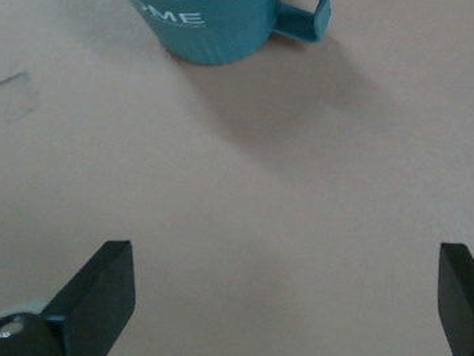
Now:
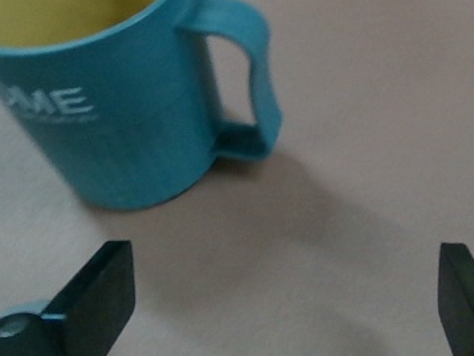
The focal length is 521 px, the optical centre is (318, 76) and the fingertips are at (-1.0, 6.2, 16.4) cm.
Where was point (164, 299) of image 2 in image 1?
[233, 132]
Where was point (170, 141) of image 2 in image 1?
[248, 31]
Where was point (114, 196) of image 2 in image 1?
[197, 55]
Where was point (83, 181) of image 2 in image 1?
[176, 45]
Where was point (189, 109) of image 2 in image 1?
[265, 12]
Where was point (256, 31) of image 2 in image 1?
out of view
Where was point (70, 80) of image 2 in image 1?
[194, 10]
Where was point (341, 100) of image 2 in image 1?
out of view
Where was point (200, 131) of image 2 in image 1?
[267, 21]
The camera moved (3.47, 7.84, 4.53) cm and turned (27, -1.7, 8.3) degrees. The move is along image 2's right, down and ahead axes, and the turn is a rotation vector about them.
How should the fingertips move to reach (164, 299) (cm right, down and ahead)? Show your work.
In image 1: (233, 132)
Lens distortion: small
With the camera's turn undone = (233, 132) rotated by (-27, 1.7, -8.3) degrees = (265, 428)
Shift in y = 428 - 299 = 129 px
Pixels from centre = 428 - 76 = 352 px
Depth = (focal length * move down - pixels from centre * move ahead) / shift = (521 * 7.84 - 352 * 4.53) / 129 = (4084.64 - 1594.56) / 129 = 2490.08 / 129 = 19.3 cm
Right of the camera = (x - centre x) * depth / focal length = (164 - 318) * 19.3 / 521 = -5.7 cm
Down from the camera = (y - centre y) * depth / focal length = (299 - 76) * 19.3 / 521 = 8.3 cm
From the fingertips = (right, down, depth) - fingertips = (-5.7, 8.3, 19.3) - (-1.0, 6.2, 16.4) = (-4.7, 2.1, 2.9) cm
Would closing now pinch that exact spot? no
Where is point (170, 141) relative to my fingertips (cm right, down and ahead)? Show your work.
In image 1: (248, 31)
Lens distortion: small
With the camera's turn undone = (248, 31) rotated by (-27, 1.7, -8.3) degrees = (272, 297)
Shift in y = 297 - 141 = 156 px
Pixels from centre = 297 - 76 = 221 px
Depth = (focal length * move down - pixels from centre * move ahead) / shift = (521 * 7.84 - 221 * 4.53) / 156 = (4084.64 - 1001.13) / 156 = 3083.51 / 156 = 19.8 cm
Right of the camera = (x - centre x) * depth / focal length = (170 - 318) * 19.8 / 521 = -5.6 cm
Down from the camera = (y - centre y) * depth / focal length = (141 - 76) * 19.8 / 521 = 2.5 cm
From the fingertips = (right, down, depth) - fingertips = (-5.6, 2.5, 19.8) - (-1.0, 6.2, 16.4) = (-4.6, -3.7, 3.4) cm
Would closing now pinch that exact spot? no
